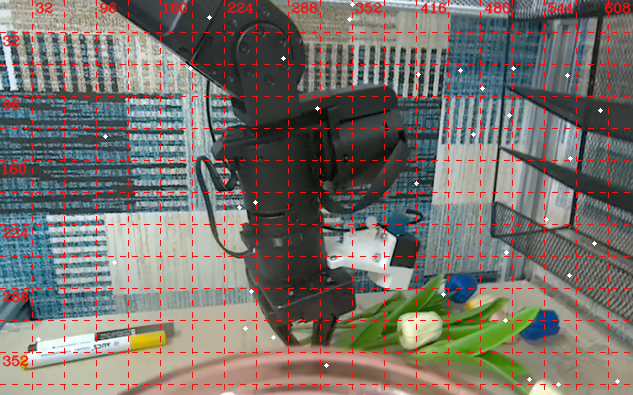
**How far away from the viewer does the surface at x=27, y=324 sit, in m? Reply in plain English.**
Close to 0.545 metres.

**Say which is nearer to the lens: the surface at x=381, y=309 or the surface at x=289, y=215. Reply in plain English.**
The nearer one is the surface at x=289, y=215.

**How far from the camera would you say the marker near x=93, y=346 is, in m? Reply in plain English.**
The depth is 0.482 metres.

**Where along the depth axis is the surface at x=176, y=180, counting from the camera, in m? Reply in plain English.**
Roughly 0.632 metres from the viewpoint.

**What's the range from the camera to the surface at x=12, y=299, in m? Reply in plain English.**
Depth: 0.611 metres.

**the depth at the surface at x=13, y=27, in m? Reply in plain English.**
Roughly 0.560 metres from the viewpoint.

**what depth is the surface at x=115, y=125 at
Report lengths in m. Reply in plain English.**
Maybe 0.604 metres.

